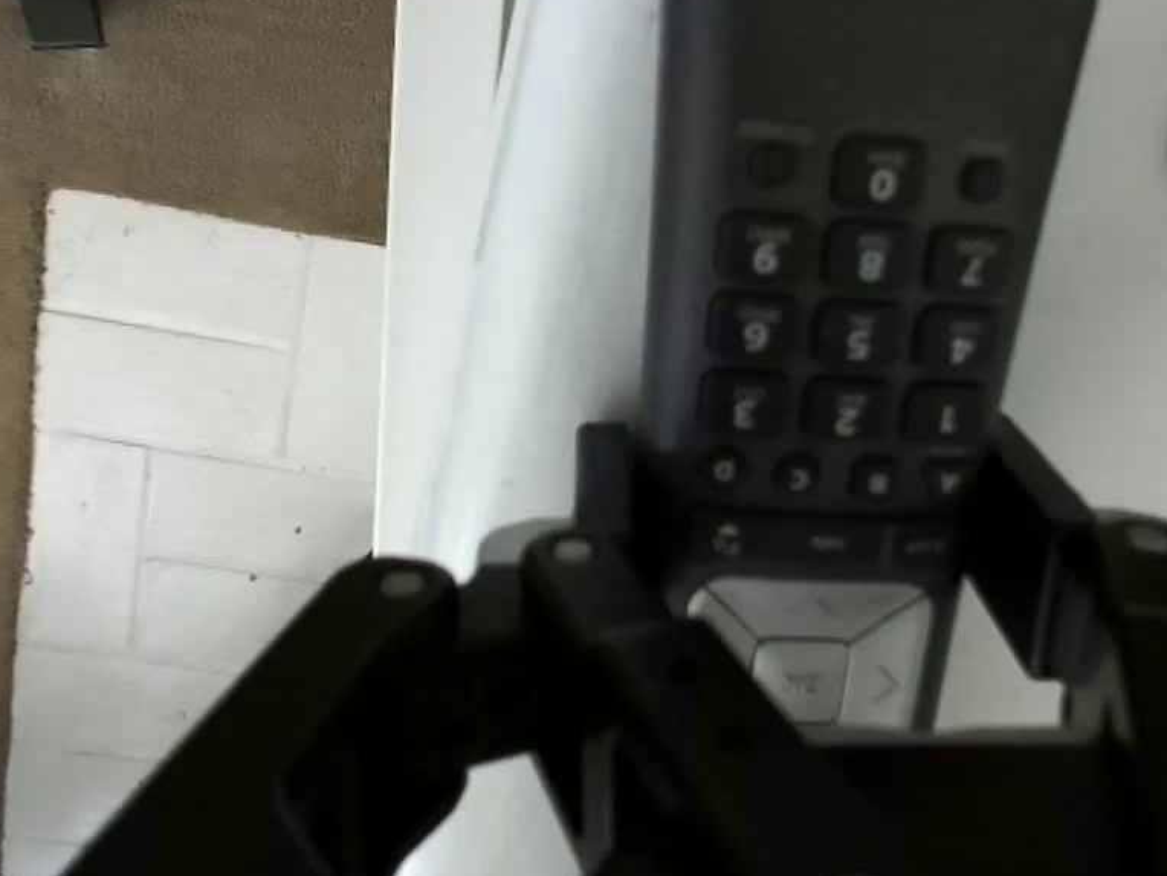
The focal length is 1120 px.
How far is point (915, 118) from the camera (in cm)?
13.0
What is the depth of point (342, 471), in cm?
151.3
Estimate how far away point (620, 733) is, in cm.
9.3
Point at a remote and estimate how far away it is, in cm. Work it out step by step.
Pixel: (868, 80)
Endpoints: (646, 328), (1007, 360)
Apparent size = sqrt((1007 - 646)^2 + (360 - 328)^2) = 362 px
Real size ≈ 4.5 cm
Distance = focal length * real size / apparent size = 1120 * 4.5 / 362 = 13.9 cm
